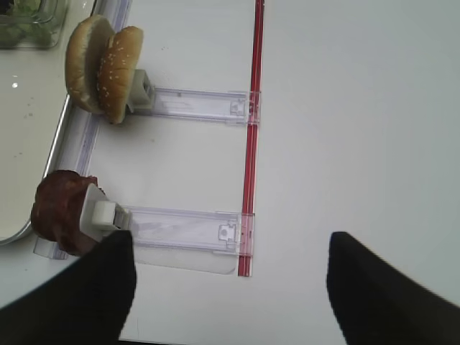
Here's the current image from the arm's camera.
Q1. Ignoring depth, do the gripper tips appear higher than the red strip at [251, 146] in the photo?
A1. No.

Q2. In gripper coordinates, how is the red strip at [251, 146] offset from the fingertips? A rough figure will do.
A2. You'd move 2cm to the right, 4cm down and 24cm forward.

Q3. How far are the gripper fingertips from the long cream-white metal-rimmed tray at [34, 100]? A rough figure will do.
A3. Something like 34cm.

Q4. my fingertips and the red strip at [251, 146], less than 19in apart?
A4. yes

